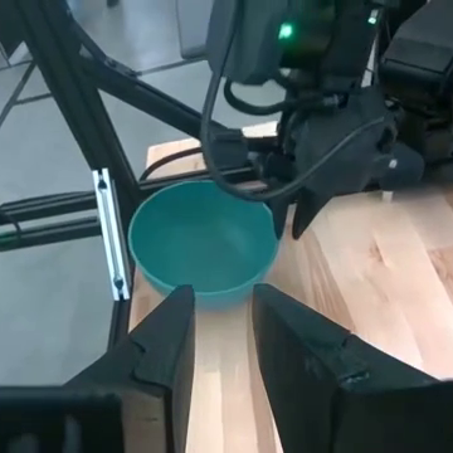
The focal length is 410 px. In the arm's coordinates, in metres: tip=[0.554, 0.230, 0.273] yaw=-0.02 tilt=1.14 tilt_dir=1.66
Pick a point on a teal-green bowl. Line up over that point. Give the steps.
Teal-green bowl: at (201, 246)
Where the gripper would land: below the image
Error right in the image ≈ -0.048 m
Error up in the image ≈ 0.247 m
Image right, in the arm's axes = (cos(yaw), sin(yaw)) = (cos(-0.02), sin(-0.02)) = (1.000, -0.020)
Image up, in the arm's axes = (-sin(yaw), cos(yaw)) = (0.020, 1.000)
Move = error right × image right + error up × image up = -0.048 × (1.000, -0.020) + 0.247 × (0.020, 1.000) = (-0.043, 0.248) m
New position = tip + move = (0.554, 0.230) + (-0.043, 0.248) = (0.511, 0.478) m
Length of the move = √((-0.043)² + 0.248²) = 0.252 m
Lined up to begin with (within 0.02 m)? 0.252 ≥ 0.02, so no
